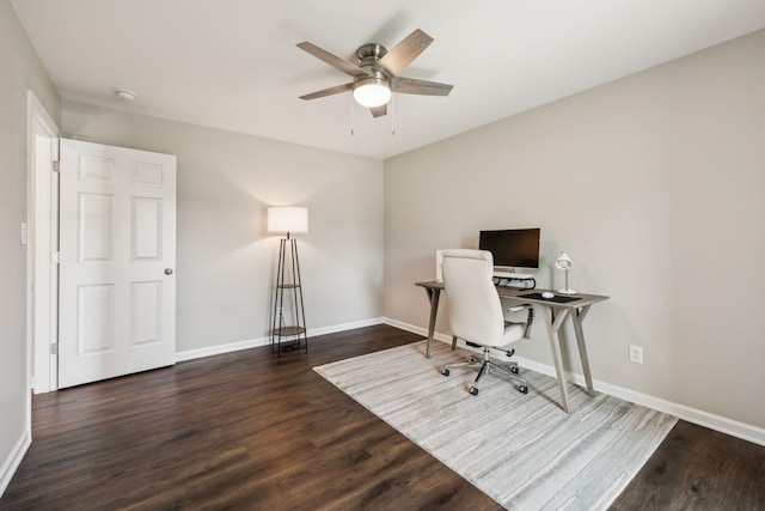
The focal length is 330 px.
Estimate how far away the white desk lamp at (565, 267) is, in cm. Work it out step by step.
Endpoints: (562, 250), (569, 294)
Actual size ≈ 35.6 cm
Size in pixels = √((569 − 562)² + (294 − 250)²) = 45 px
Distance = focal length × actual size / size in pixels = 330 × 35.6 / 45 = 261.1 cm
